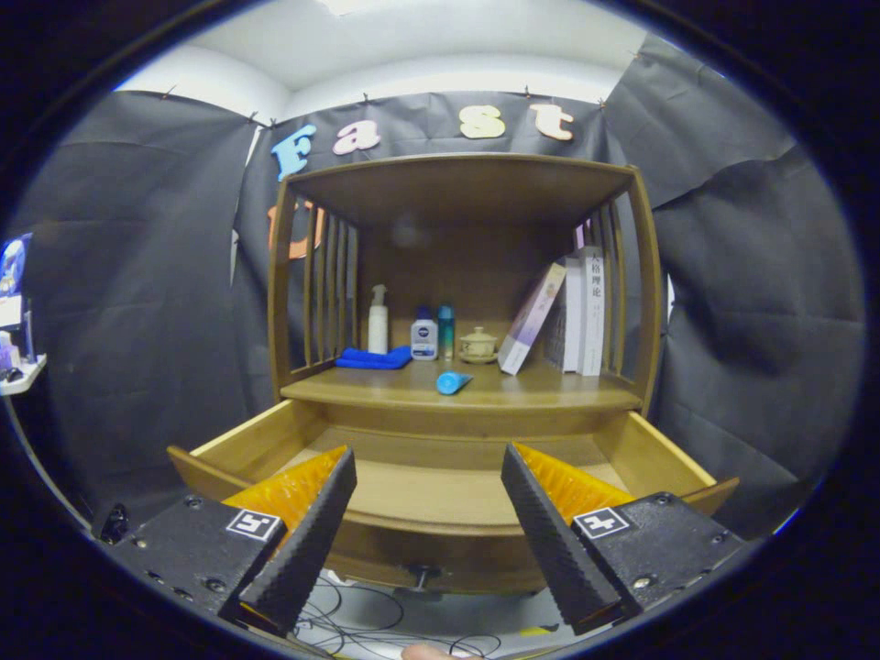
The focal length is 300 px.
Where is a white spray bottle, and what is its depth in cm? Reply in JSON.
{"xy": [377, 317], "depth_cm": 66.2}
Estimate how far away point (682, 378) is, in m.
0.73
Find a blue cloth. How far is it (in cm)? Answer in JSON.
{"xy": [357, 358], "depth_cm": 54.2}
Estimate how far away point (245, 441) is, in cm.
24.4
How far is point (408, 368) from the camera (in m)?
0.53
